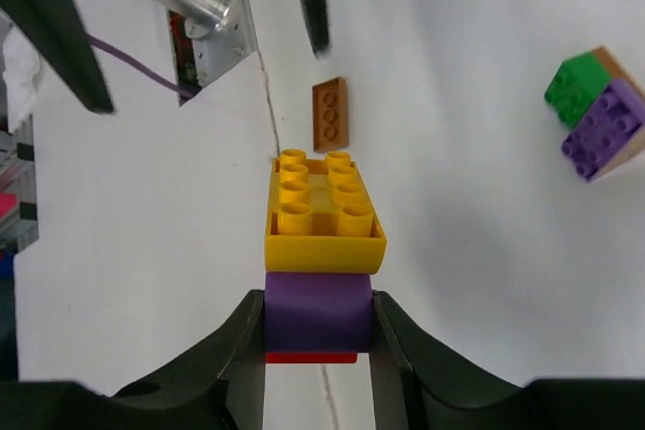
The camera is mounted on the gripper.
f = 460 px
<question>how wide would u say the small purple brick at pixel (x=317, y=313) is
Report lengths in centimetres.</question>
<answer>My estimate is 3.0 centimetres.</answer>
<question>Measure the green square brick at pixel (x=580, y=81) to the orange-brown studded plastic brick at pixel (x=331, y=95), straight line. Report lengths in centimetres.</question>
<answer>About 21.2 centimetres.</answer>
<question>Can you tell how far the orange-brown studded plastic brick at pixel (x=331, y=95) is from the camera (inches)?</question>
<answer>Looks like 16.4 inches.</answer>
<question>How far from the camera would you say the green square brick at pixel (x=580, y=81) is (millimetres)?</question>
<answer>The depth is 268 millimetres.</answer>
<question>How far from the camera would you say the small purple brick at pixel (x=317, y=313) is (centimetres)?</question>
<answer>Its depth is about 12.9 centimetres.</answer>
